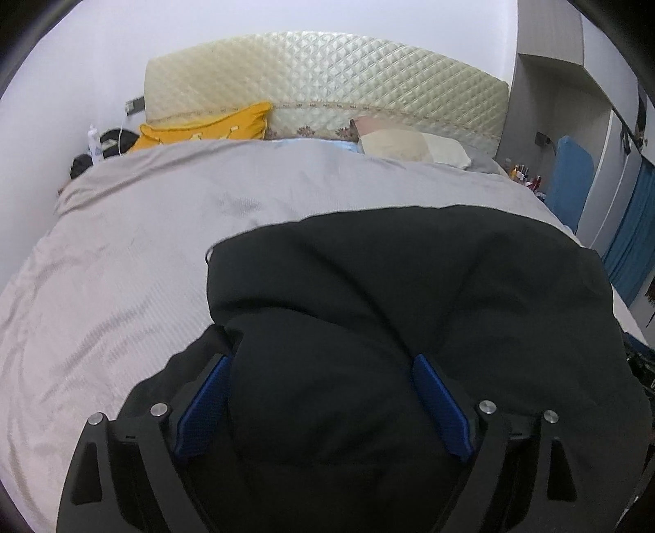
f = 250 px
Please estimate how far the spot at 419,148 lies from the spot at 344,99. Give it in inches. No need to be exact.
roughly 16 in
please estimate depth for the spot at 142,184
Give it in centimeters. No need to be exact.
roughly 50 cm
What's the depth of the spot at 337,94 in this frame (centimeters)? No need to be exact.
roughly 81 cm
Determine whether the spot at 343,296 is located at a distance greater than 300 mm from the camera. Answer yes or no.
no
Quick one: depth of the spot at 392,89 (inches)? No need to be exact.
roughly 31 in
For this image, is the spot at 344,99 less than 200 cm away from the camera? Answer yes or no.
yes
